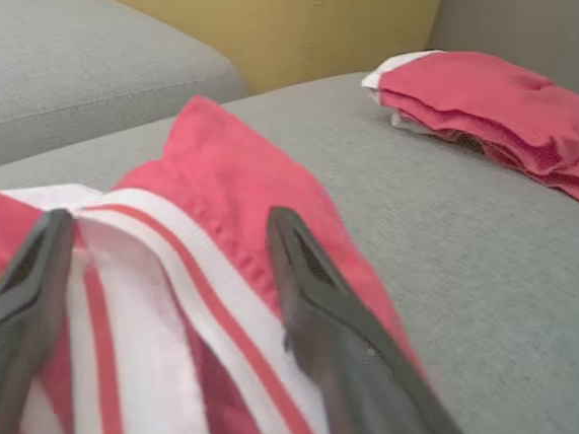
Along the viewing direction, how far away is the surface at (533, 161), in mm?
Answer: That's 365 millimeters.
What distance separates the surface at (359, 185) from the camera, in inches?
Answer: The depth is 12.7 inches.
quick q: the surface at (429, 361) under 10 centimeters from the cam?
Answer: No
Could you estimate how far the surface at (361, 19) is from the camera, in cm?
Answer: Close to 68.4 centimeters.
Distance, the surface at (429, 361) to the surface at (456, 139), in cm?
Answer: It's about 22.7 centimeters.
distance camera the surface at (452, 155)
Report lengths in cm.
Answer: Close to 38.2 centimeters.
